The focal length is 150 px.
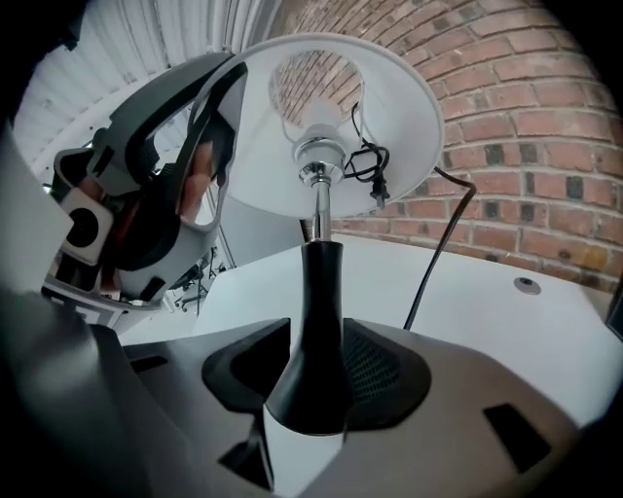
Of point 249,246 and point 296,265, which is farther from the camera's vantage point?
point 249,246

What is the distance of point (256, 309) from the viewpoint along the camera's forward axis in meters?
0.294

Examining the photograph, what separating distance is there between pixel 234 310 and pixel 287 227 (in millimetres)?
722

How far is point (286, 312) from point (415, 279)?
0.876ft

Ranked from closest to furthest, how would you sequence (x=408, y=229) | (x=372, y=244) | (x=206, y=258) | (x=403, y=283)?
(x=403, y=283) → (x=408, y=229) → (x=372, y=244) → (x=206, y=258)

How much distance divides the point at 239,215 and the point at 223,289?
20.73 inches

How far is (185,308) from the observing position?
5.559ft

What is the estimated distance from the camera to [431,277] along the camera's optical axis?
24.8 cm

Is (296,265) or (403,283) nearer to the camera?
(403,283)

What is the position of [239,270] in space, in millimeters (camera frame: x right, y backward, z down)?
(-294, -556, 95)

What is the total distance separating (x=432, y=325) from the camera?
0.511ft

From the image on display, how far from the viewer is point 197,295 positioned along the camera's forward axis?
1222 millimetres

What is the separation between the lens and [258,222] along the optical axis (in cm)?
86.9

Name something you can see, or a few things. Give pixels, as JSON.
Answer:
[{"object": "brick wall", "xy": [545, 116]}, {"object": "chrome stem", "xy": [317, 208]}, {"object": "black cord", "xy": [437, 252]}, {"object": "white table", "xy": [486, 302]}]

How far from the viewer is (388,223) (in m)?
0.471

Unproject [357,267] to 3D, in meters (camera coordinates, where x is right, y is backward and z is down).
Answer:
(0.119, -0.375, 0.054)

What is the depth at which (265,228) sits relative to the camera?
89.7 centimetres

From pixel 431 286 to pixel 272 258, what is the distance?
0.565m
